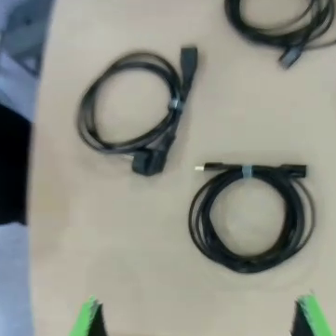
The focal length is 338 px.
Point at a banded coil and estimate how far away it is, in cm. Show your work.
Location: (249, 218)
Edge pixels: (188, 217), (313, 220)
Span in the image = sqrt((313 - 188)**2 + (220 - 217)**2) = 125 px
True span ~ 16.0 cm
Distance = focal length * true span / span in the image = 338 * 16.0 / 125 = 43.3 cm
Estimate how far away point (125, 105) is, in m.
0.457
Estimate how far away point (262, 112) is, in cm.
41.8
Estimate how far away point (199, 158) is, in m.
0.435
